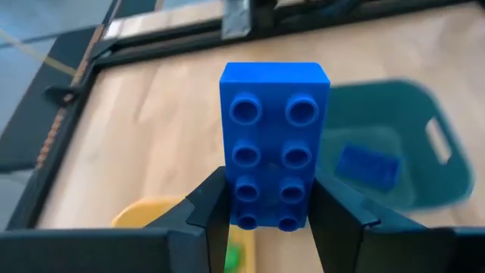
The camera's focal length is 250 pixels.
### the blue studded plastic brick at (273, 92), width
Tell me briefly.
About 1.2 inches, judging by the image.

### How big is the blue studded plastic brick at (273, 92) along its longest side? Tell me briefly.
It's about 2.4 inches long.

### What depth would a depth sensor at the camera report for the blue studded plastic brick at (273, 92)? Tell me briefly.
That's 2.9 inches.

